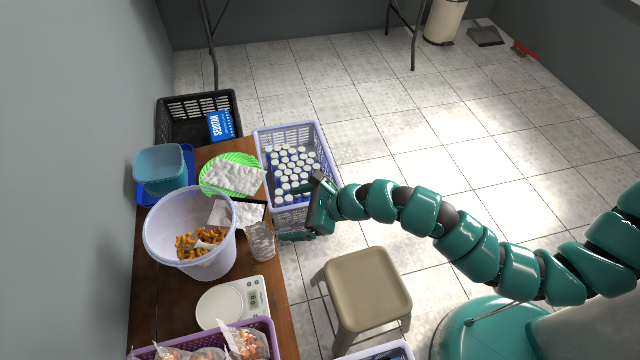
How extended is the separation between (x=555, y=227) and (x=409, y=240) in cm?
75.7

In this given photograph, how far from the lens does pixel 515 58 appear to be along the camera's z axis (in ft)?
8.144

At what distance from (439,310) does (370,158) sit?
0.850 m

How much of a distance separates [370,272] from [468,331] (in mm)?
381

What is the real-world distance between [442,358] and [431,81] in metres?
1.802

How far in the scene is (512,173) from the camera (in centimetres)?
178.4

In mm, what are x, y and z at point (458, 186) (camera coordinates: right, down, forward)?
(748, 35, 1714)

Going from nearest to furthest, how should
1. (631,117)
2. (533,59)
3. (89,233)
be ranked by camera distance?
(89,233), (631,117), (533,59)

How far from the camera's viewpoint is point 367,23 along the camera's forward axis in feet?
8.489

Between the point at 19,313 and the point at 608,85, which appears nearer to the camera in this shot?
the point at 19,313

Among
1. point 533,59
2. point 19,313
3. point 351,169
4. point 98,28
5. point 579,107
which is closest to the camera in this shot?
point 19,313

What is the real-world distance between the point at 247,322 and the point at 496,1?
320.8 cm

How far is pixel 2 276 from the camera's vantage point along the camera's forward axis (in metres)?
0.500

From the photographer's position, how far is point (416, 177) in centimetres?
173.9

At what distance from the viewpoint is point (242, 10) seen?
2.248m

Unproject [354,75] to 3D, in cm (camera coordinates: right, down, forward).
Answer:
(24.6, -74.6, 226.5)

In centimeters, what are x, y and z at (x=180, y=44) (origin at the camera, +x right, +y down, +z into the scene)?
(-101.9, -99.0, 231.8)

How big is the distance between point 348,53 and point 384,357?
207.6 centimetres

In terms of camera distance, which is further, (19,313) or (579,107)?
(579,107)

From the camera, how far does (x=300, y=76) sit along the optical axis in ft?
7.323

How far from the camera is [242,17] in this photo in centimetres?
228.6

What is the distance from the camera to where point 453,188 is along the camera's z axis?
1704 mm

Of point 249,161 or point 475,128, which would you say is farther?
point 475,128
